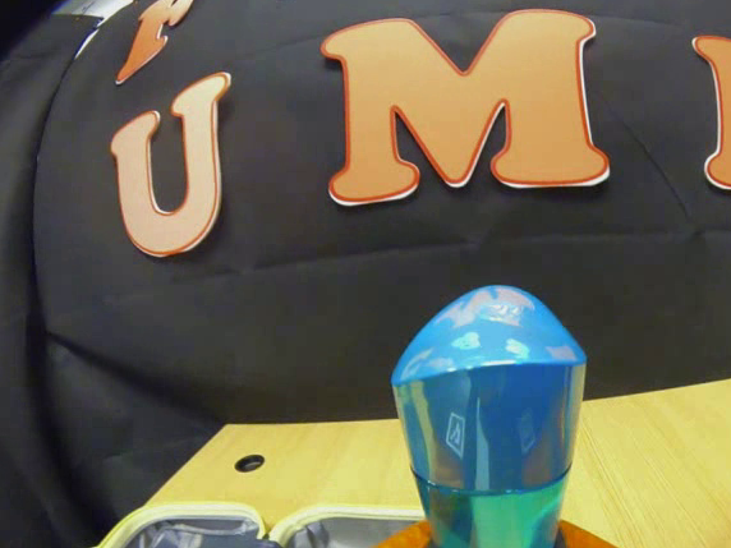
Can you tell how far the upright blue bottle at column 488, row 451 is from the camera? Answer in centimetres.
around 7 centimetres
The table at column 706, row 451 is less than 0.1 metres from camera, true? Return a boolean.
false
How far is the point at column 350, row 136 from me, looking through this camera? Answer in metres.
around 0.54 metres
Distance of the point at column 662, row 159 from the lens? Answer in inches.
around 18 inches
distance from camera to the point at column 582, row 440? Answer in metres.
around 0.47 metres
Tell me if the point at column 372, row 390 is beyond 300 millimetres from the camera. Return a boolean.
true
